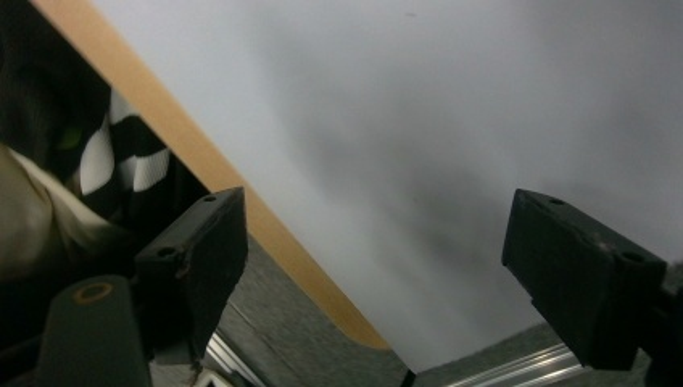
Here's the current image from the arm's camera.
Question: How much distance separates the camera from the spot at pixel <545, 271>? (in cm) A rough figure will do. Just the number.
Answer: 8

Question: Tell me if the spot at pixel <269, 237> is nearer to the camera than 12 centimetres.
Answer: nope

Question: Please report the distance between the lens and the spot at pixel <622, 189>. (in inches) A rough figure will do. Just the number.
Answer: 5

